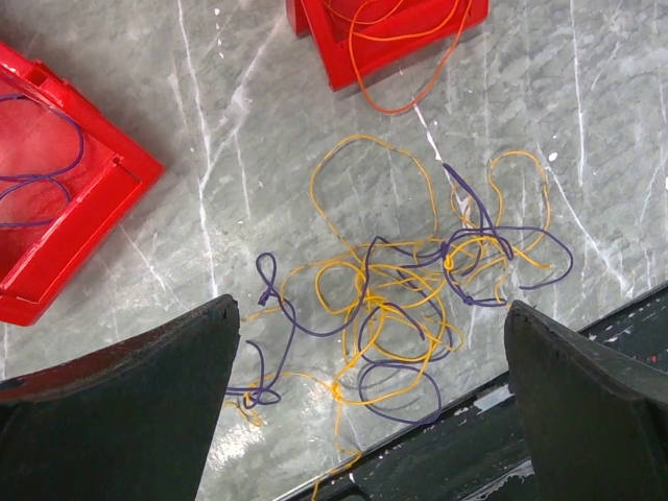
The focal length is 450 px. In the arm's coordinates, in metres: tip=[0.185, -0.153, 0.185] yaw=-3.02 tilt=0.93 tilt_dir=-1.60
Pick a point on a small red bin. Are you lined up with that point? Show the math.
Small red bin: pixel (18, 138)
Spot straight below the gripper: (332, 283)
Offset right in the picture ≈ -0.198 m
Offset up in the picture ≈ 0.089 m
Picture right, in the arm's axes = (cos(yaw), sin(yaw)) = (cos(-3.02), sin(-3.02)) = (-0.993, -0.121)
Picture up, in the arm's axes = (-sin(yaw), cos(yaw)) = (0.121, -0.993)
Move = offset right * picture right + offset up * picture up = -0.198 * (-0.993, -0.121) + 0.089 * (0.121, -0.993) = (0.207, -0.064) m
Target = tip + move = (0.185, -0.153) + (0.207, -0.064) = (0.392, -0.217) m
Length of the move = sqrt(0.207^2 + (-0.064)^2) = 0.217 m
Lined up (within 0.02 m)? 0.217 >= 0.02, so no
